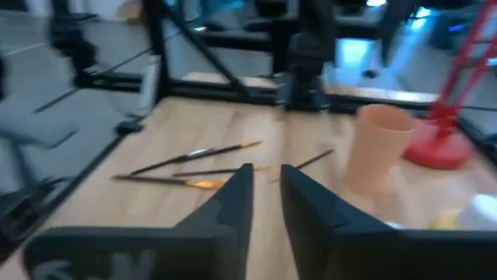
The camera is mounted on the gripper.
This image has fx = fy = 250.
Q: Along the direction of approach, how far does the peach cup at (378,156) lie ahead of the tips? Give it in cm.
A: It's 22.9 cm.
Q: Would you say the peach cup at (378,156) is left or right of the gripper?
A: I'd say right.
